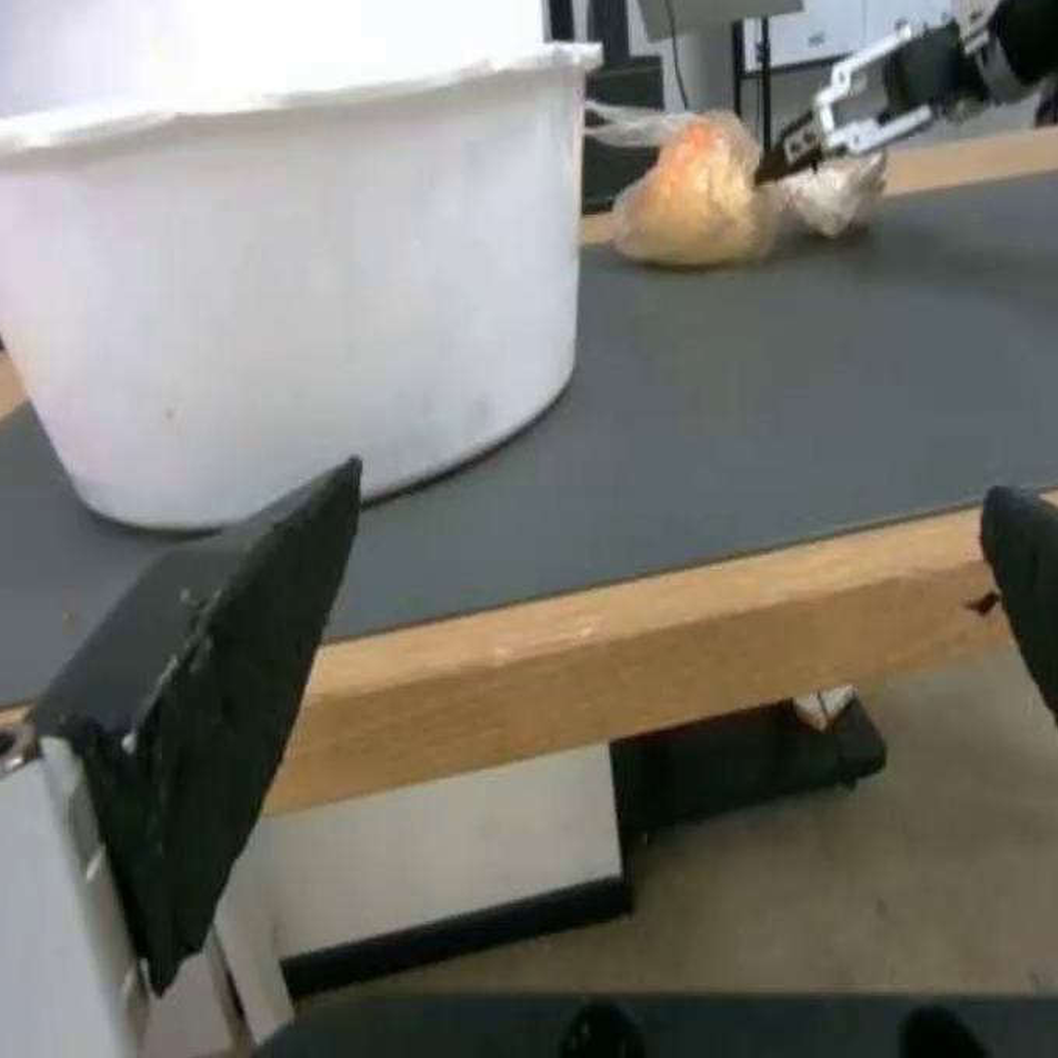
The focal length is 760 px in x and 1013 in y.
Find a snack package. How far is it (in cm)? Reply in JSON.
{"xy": [696, 212], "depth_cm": 41.7}
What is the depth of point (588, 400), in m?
0.290
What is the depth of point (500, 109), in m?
0.212
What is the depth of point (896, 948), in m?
1.014
